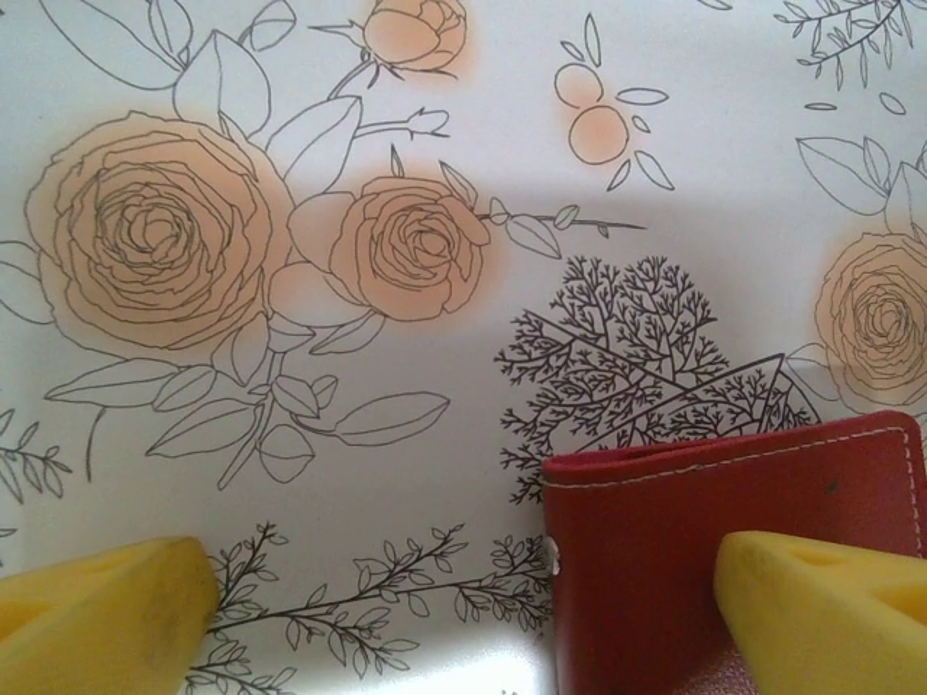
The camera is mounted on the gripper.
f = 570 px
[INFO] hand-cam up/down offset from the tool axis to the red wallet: up by 0.007 metres
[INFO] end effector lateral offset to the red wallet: right by 0.026 metres
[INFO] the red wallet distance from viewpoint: 0.092 metres
